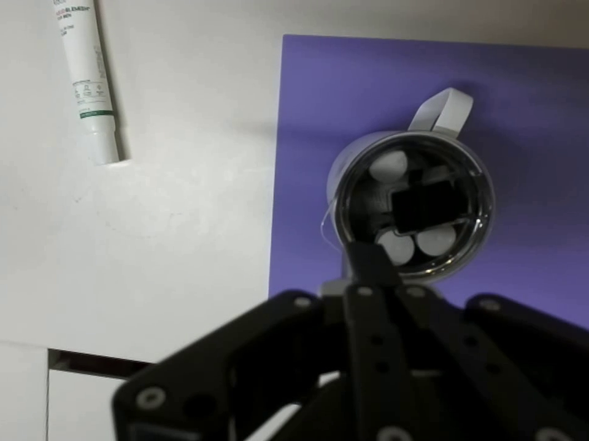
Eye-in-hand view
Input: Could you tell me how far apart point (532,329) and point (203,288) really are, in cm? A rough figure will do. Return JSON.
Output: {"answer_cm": 29}
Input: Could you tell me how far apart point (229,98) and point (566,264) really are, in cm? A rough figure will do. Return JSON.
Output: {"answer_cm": 28}
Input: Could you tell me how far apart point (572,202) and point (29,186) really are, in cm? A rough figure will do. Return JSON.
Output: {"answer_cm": 42}
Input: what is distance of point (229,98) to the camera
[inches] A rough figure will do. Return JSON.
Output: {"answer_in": 13}
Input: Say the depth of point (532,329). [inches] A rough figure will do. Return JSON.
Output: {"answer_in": 4}
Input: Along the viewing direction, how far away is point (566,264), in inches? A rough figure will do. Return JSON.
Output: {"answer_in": 14}
